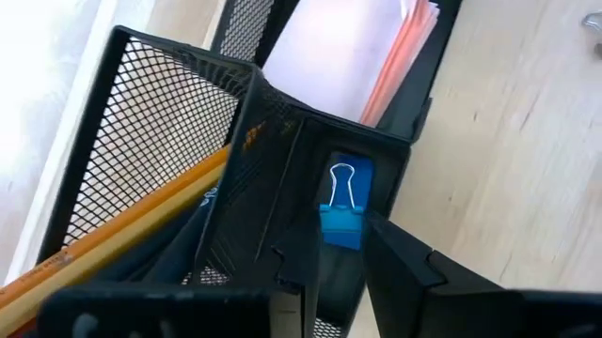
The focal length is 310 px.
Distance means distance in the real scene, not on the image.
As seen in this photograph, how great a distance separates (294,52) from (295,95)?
0.086 ft

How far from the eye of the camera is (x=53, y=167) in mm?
227

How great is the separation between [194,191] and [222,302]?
0.288ft

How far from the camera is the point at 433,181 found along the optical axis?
0.568 ft

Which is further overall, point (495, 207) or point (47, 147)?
point (47, 147)

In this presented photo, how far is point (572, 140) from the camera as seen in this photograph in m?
0.16

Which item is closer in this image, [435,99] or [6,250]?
[435,99]

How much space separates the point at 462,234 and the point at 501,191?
0.03 meters

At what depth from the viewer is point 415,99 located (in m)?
0.17

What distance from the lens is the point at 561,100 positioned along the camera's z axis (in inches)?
6.36

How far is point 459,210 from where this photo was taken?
170 millimetres

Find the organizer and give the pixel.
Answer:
[161, 141]

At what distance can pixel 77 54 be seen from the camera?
0.747ft

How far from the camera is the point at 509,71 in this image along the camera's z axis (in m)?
0.17

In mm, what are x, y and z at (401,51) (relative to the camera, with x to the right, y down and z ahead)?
(53, -66, 164)

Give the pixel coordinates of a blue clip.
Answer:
[342,208]

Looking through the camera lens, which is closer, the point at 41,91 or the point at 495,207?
the point at 495,207

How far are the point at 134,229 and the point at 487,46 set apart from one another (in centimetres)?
19.6

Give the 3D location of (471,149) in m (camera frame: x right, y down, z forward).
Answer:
(0.094, -0.012, 0.170)
